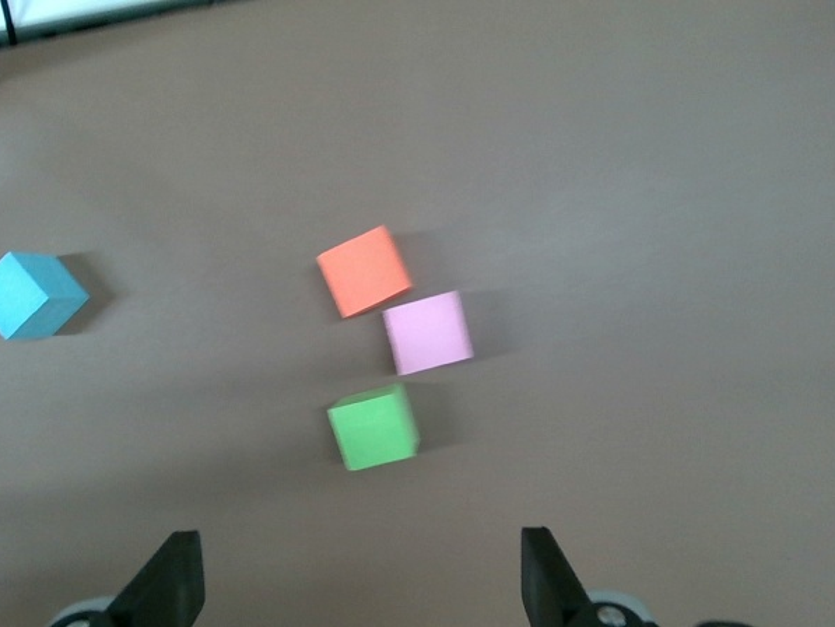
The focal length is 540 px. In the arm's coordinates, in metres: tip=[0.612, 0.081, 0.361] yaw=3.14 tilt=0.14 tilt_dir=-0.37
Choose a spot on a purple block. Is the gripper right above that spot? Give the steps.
Purple block: pixel (428, 329)
Where the gripper would land: (435, 375)
Error right in the image: about -0.001 m
Error up in the image: about 0.047 m
Image right, in the arm's axes = (cos(yaw), sin(yaw)) = (cos(3.14), sin(3.14)) = (-1.000, 0.002)
Image up, in the arm's axes = (-sin(yaw), cos(yaw)) = (-0.002, -1.000)
Move = error right * image right + error up * image up = -0.001 * (-1.000, 0.002) + 0.047 * (-0.002, -1.000) = (0.001, -0.047) m
Goal = tip + move = (0.612, 0.081) + (0.001, -0.047) = (0.613, 0.034) m
Distance to move = sqrt(0.001^2 + (-0.047)^2) = 0.047 m
Lined up (within 0.02 m)? 0.047 >= 0.02, so no
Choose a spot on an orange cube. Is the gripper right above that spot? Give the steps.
Orange cube: pixel (362, 269)
Where the gripper would land: (435, 375)
Error right in the image: about -0.056 m
Error up in the image: about 0.099 m
Image right, in the arm's axes = (cos(yaw), sin(yaw)) = (cos(3.14), sin(3.14)) = (-1.000, 0.002)
Image up, in the arm's axes = (-sin(yaw), cos(yaw)) = (-0.002, -1.000)
Move = error right * image right + error up * image up = -0.056 * (-1.000, 0.002) + 0.099 * (-0.002, -1.000) = (0.056, -0.099) m
Goal = tip + move = (0.612, 0.081) + (0.056, -0.099) = (0.668, -0.018) m
Distance to move = sqrt(0.056^2 + (-0.099)^2) = 0.114 m
Lined up (within 0.02 m)? 0.114 >= 0.02, so no
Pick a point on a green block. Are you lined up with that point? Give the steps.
Green block: pixel (372, 423)
Where the gripper would land: (435, 375)
Error right in the image: about -0.051 m
Error up in the image: about -0.034 m
Image right, in the arm's axes = (cos(yaw), sin(yaw)) = (cos(3.14), sin(3.14)) = (-1.000, 0.002)
Image up, in the arm's axes = (-sin(yaw), cos(yaw)) = (-0.002, -1.000)
Move = error right * image right + error up * image up = -0.051 * (-1.000, 0.002) + (-0.034) * (-0.002, -1.000) = (0.051, 0.034) m
Goal = tip + move = (0.612, 0.081) + (0.051, 0.034) = (0.663, 0.115) m
Distance to move = sqrt(0.051^2 + 0.034^2) = 0.061 m
Lined up (within 0.02 m)? 0.061 >= 0.02, so no
